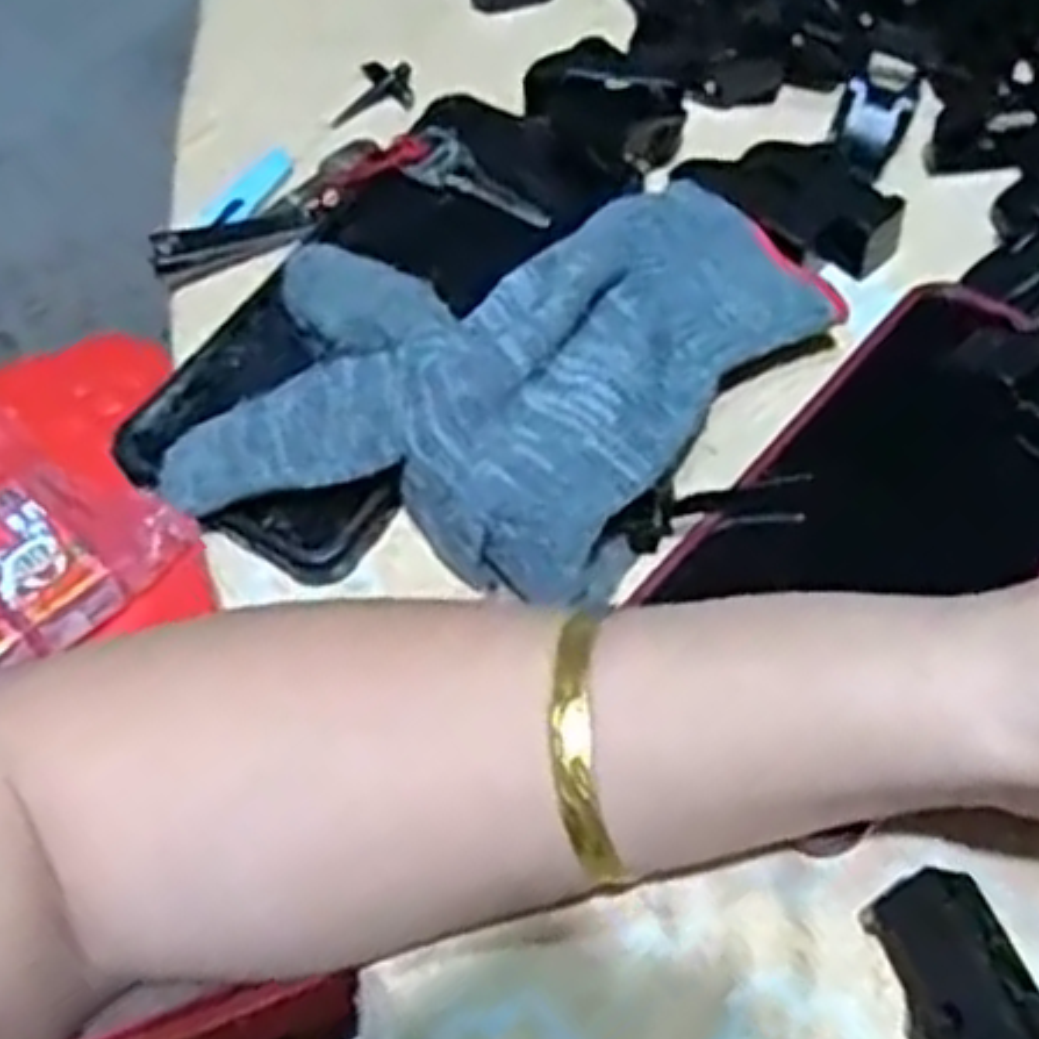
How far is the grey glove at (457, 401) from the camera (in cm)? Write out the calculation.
Edge pixels: (160, 495), (836, 306)
True size ≈ 18.4 cm
Size in pixels = √((836 - 160)² + (495 - 306)²) = 702 px
Focal length ≈ 1430 px
Depth = focal length · true size / size in pixels = 1430 · 18.4 / 702 = 37.5 cm
